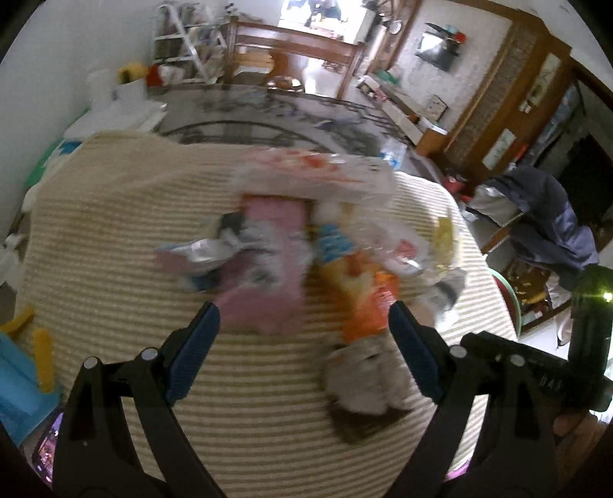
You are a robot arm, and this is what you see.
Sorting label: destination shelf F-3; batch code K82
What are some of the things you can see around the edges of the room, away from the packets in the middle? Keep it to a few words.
Wooden chair, stepladder, wall-mounted screen, dark draped cloth

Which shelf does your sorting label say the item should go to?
The label says it should go to shelf F-3.

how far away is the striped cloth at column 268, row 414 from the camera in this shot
It's 16.4 cm away.

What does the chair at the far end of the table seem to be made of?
It seems to be made of wood.

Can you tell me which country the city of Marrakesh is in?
Marrakesh is in Morocco.

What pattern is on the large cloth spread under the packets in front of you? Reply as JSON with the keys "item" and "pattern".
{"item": "cloth", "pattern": "stripes"}

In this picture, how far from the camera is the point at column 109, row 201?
About 21.2 cm.

